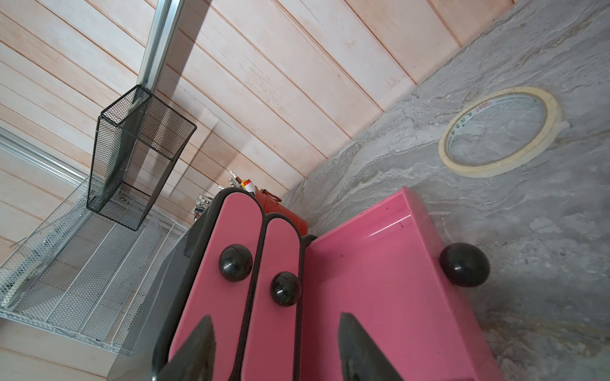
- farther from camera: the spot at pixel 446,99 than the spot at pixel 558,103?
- Yes.
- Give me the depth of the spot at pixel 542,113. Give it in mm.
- 239 millimetres.
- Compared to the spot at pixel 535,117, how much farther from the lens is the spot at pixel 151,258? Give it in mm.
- 421 millimetres.
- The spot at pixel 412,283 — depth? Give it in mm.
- 241 millimetres.
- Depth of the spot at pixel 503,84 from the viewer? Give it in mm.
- 286 millimetres.
